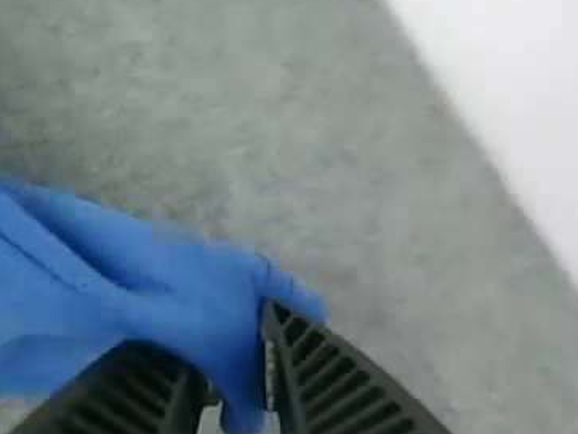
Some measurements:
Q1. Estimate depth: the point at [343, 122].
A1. About 0.441m.

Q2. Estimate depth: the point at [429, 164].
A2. About 0.474m.

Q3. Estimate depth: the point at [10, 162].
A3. About 0.338m.

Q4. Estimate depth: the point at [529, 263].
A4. About 0.508m.

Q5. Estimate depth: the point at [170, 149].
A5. About 0.380m.

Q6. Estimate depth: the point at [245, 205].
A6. About 0.399m.

